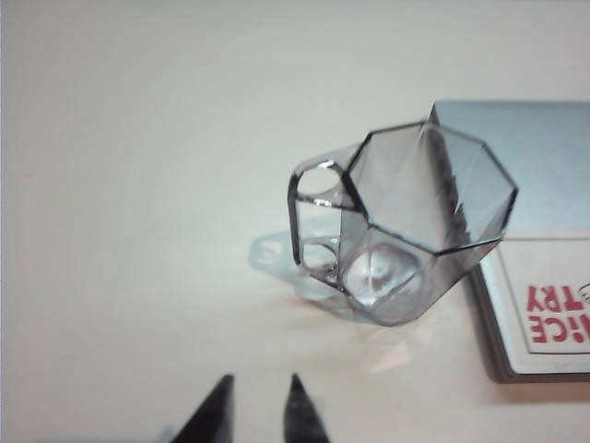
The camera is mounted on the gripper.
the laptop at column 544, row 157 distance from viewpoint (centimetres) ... 33
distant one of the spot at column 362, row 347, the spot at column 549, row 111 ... spot at column 549, row 111
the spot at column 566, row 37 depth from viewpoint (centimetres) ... 46
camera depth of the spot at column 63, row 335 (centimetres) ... 25
